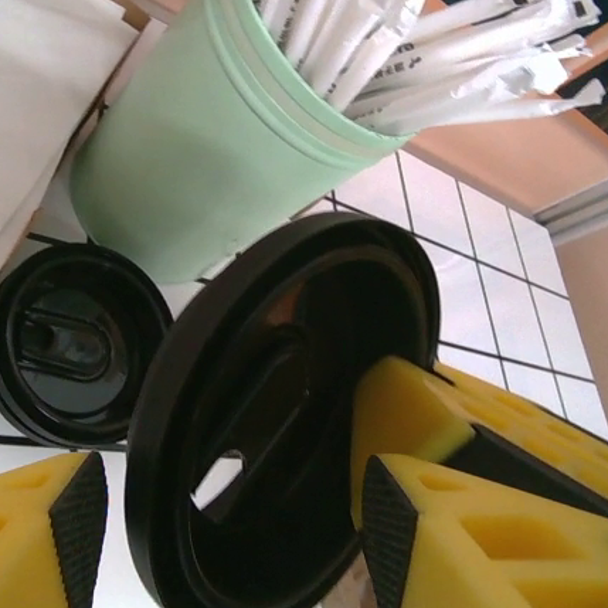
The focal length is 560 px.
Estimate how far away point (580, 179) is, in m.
0.680
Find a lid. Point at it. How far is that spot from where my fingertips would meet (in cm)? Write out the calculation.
Where the fingertips would meet: at (235, 479), depth ≈ 9.4 cm
Lid: at (74, 328), depth ≈ 25.4 cm
Ahead = object depth − fingertip depth = 25.4 − 9.4 = 16.0 cm
Right of the fingertips ≈ -7.1 cm
Down from the fingertips ≈ -1.0 cm
Total distance = √(ahead² + right² + down²) = √(16.0² + (-7.1)² + (-1.0)²) = 17.5 cm
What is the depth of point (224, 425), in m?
0.125
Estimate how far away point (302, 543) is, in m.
0.136
